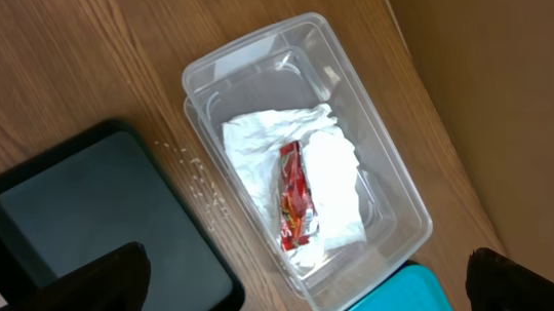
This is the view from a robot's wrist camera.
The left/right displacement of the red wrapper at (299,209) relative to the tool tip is 1.4 centimetres left.
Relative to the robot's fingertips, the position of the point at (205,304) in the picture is lower.
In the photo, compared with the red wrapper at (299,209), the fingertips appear lower.
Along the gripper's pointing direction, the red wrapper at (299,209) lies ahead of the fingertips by 26.9 centimetres.
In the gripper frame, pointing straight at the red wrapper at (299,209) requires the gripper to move down.
